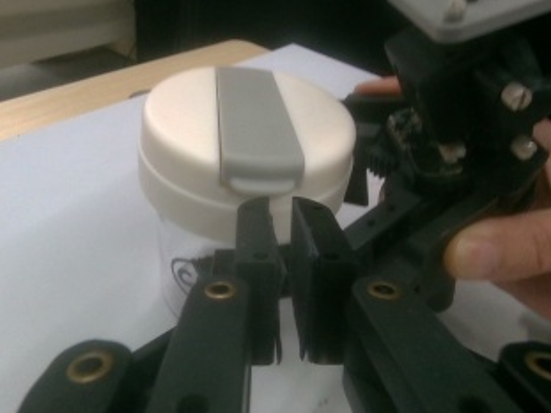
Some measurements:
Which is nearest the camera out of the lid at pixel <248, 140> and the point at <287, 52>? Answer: The lid at pixel <248, 140>
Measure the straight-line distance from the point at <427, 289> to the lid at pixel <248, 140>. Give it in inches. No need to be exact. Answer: 3 inches
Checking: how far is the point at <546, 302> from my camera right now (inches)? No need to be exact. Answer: 6 inches
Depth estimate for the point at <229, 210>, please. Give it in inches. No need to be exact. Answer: 4 inches
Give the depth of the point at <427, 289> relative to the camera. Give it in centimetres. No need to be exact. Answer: 13 centimetres
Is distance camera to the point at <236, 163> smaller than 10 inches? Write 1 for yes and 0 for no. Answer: 1
